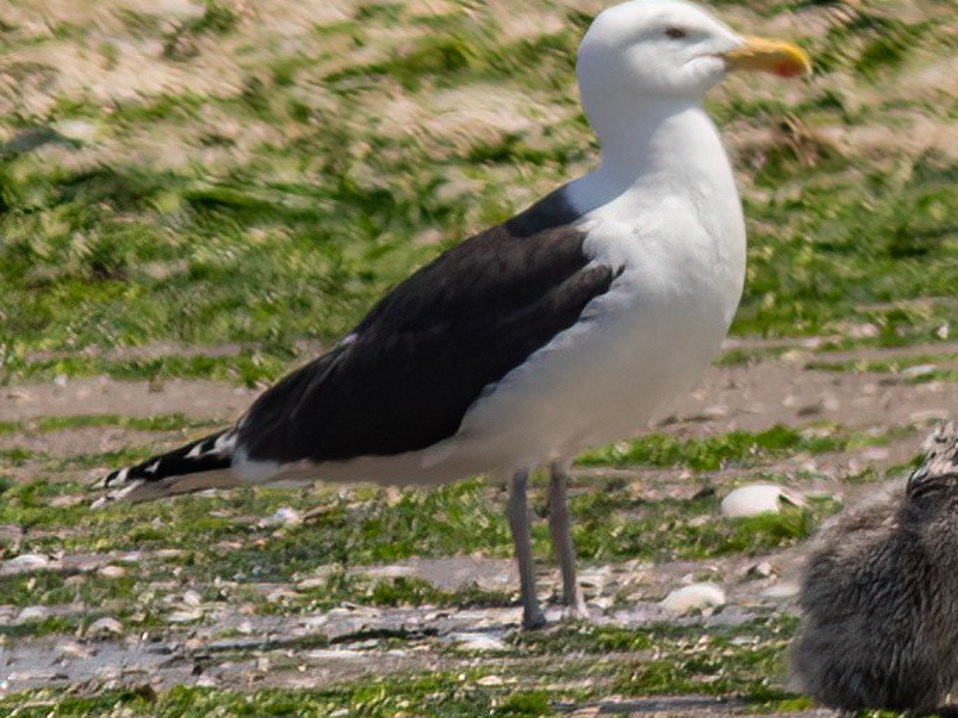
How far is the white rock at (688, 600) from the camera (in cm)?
1432.0
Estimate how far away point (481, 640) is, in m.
13.641
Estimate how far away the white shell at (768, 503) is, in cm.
1635.9
